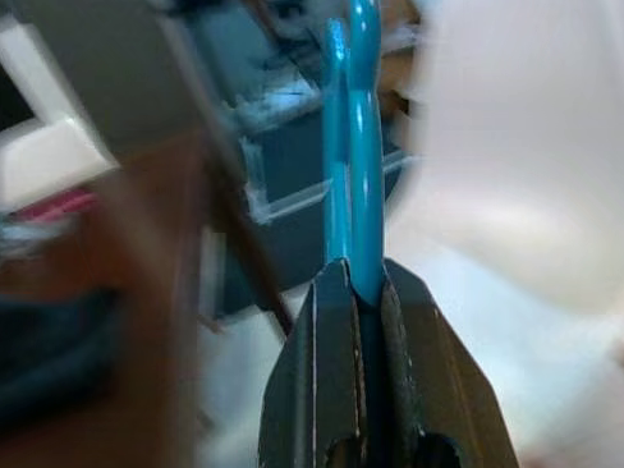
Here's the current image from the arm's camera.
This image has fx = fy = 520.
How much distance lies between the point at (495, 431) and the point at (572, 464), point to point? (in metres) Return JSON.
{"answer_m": 0.932}

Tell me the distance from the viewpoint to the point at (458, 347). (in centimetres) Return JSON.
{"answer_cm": 7.6}

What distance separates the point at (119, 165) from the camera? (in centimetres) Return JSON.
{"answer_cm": 91.9}

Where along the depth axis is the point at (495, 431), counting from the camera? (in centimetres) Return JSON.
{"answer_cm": 6.6}

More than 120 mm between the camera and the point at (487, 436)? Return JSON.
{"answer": false}

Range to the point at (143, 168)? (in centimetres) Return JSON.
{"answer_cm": 85.7}

